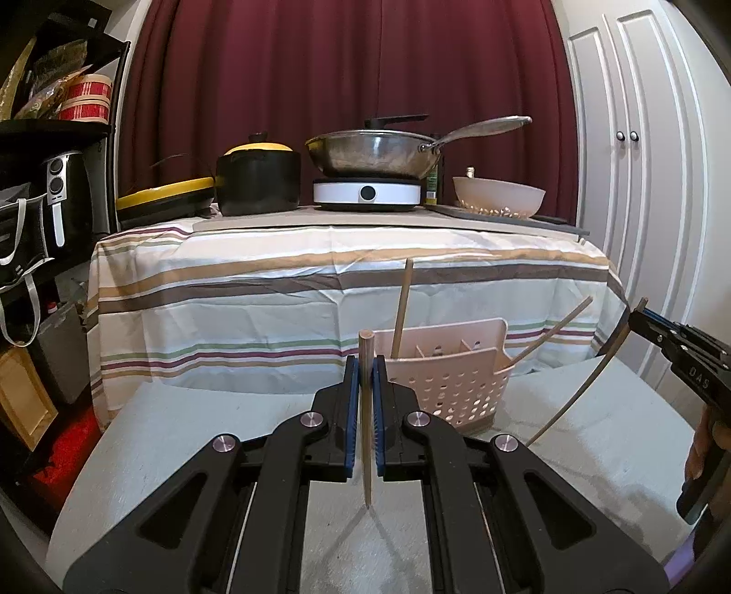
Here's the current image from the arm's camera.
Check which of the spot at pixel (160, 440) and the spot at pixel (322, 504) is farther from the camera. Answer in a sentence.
The spot at pixel (160, 440) is further.
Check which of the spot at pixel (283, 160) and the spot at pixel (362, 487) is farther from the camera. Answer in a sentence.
The spot at pixel (283, 160) is further.
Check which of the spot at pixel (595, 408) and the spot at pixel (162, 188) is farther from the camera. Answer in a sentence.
The spot at pixel (162, 188) is further.
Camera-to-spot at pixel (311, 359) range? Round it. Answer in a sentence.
It's roughly 20 inches from the lens.
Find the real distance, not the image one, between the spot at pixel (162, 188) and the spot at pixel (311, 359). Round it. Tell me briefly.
20 inches or so.
